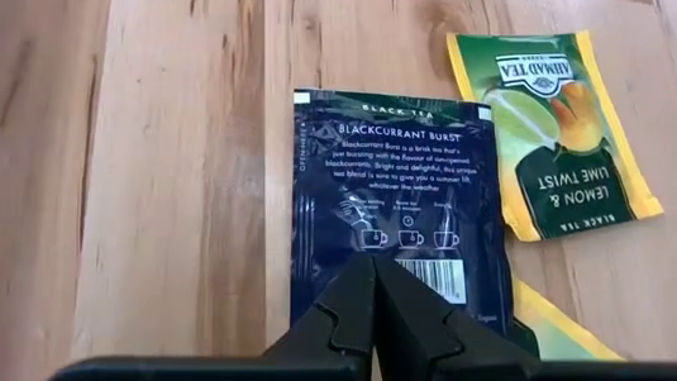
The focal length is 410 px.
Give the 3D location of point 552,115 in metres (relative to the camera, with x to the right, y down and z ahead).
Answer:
(0.071, -0.025, 0.137)

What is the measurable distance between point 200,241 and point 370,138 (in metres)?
0.053

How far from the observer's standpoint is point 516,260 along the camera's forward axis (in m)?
0.120

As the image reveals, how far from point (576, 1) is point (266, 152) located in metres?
0.141

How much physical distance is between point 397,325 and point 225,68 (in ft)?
0.275

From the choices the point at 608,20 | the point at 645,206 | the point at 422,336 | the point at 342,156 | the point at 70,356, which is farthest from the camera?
the point at 608,20

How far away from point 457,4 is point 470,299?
10.1 cm

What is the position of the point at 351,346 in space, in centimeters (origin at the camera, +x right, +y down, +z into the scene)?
(0.2, 2.3, 6.0)

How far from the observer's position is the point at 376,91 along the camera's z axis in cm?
12.5

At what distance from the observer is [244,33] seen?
12.1 centimetres

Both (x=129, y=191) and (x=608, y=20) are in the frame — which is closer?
(x=129, y=191)

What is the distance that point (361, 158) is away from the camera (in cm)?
11.3

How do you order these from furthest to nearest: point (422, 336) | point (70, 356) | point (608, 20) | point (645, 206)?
1. point (608, 20)
2. point (645, 206)
3. point (70, 356)
4. point (422, 336)

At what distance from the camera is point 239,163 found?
0.110 m

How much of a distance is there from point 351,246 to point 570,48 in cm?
11.3

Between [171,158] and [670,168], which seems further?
[670,168]

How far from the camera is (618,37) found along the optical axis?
0.163 metres

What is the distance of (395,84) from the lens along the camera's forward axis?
0.418 ft

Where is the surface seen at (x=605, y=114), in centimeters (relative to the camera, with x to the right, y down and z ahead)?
(9.5, -2.7, 14.5)

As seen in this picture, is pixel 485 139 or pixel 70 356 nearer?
pixel 70 356

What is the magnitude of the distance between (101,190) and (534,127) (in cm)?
12.8

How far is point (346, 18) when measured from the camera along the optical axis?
13.1cm

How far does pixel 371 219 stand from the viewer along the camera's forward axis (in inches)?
4.24
